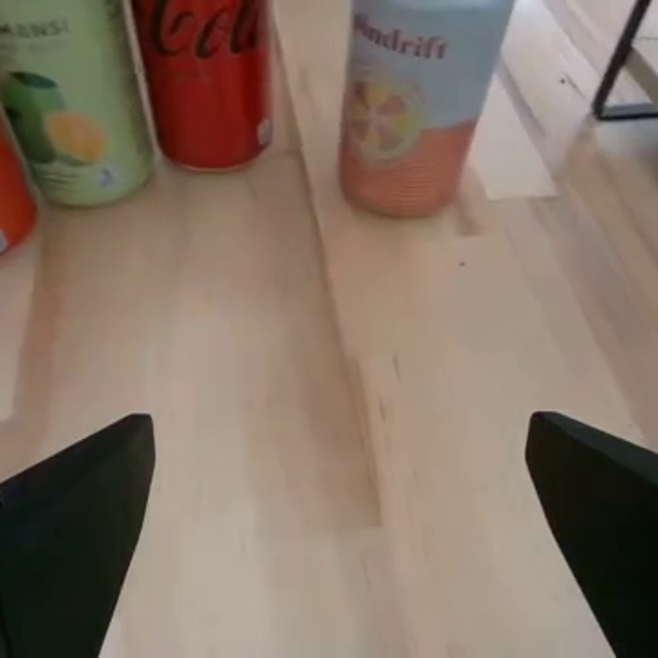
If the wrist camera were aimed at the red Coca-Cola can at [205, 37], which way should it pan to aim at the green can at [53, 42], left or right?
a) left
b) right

a

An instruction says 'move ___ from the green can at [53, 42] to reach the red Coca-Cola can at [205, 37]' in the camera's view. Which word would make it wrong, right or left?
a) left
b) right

a

